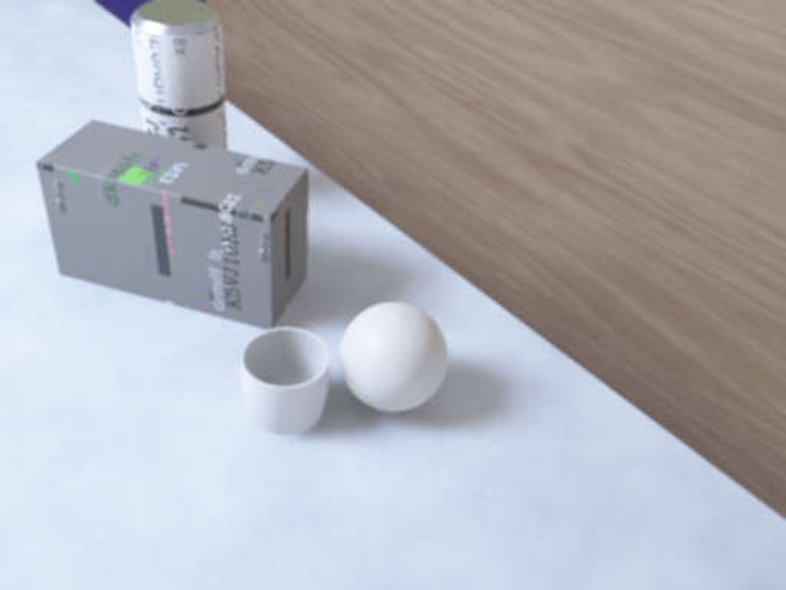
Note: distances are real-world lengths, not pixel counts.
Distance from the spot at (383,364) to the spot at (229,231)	4.6 inches
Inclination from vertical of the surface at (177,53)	0 deg
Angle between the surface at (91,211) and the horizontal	90 deg
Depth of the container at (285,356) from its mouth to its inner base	1.2 inches
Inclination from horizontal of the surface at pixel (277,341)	89 deg
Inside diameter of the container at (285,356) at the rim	1.7 inches
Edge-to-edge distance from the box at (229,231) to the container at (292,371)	1.5 inches
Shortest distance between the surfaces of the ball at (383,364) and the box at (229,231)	2.2 inches
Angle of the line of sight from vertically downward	51 deg
